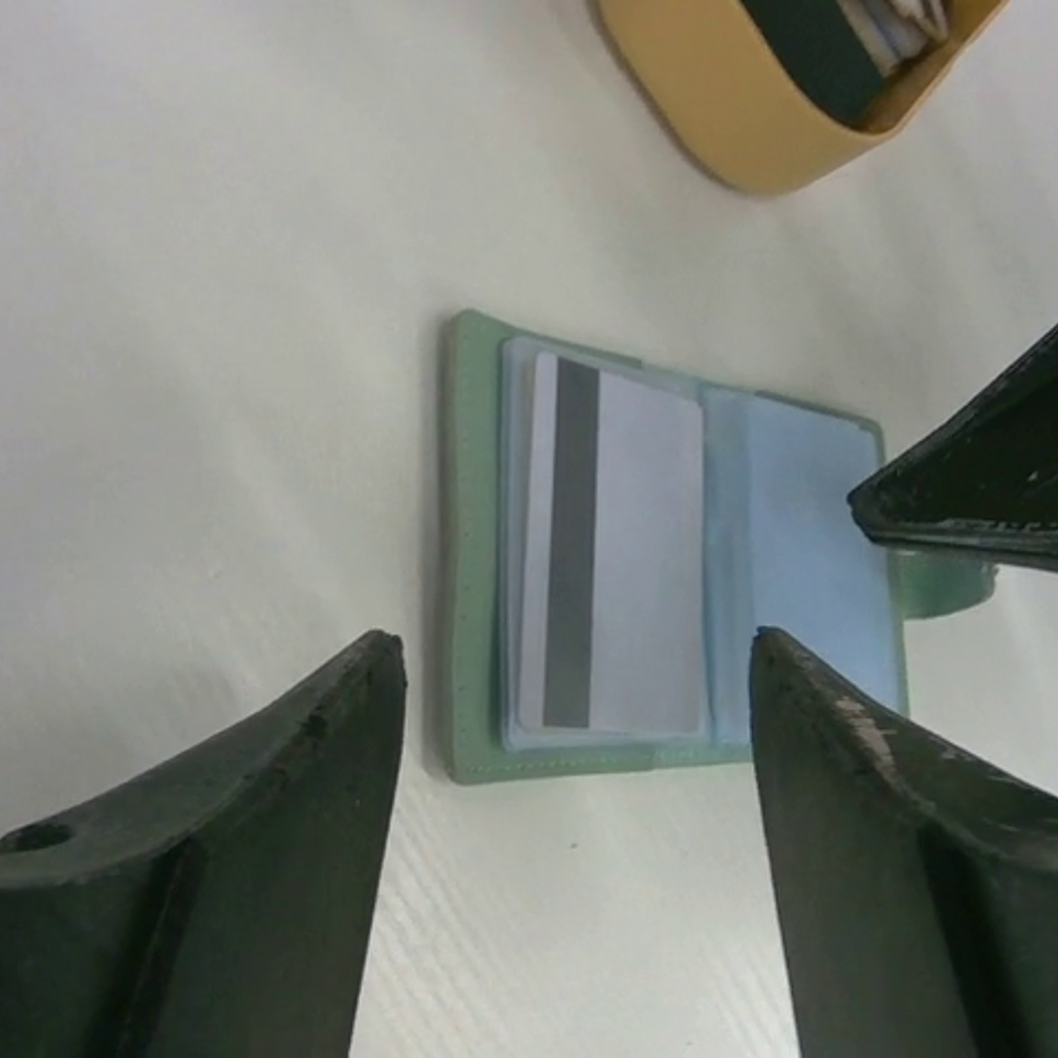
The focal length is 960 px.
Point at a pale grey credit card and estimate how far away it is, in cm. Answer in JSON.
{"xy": [613, 638], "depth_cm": 22.3}
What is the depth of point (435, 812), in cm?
19.7
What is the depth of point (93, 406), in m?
0.172
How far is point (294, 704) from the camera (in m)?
0.110
